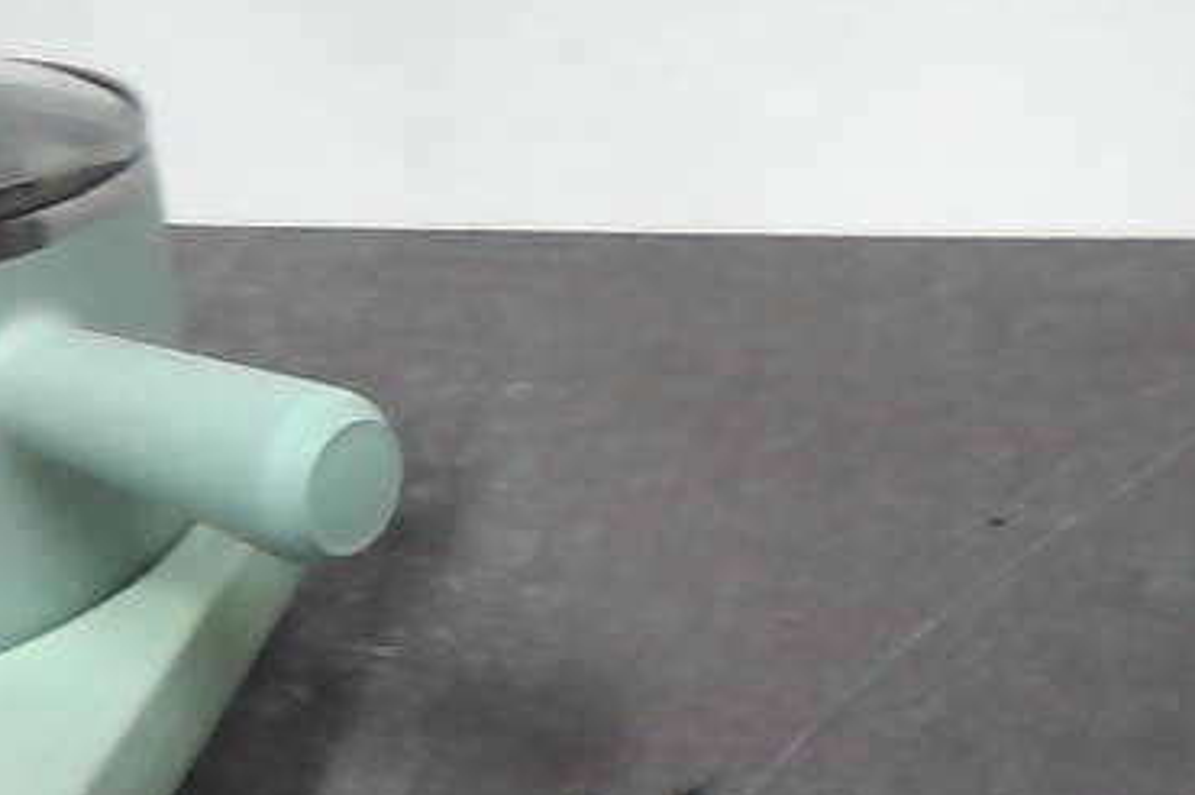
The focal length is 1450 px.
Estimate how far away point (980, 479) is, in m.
0.490
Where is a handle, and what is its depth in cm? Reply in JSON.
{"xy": [276, 457], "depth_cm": 24.3}
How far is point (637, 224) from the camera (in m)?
0.742
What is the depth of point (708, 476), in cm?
49.6
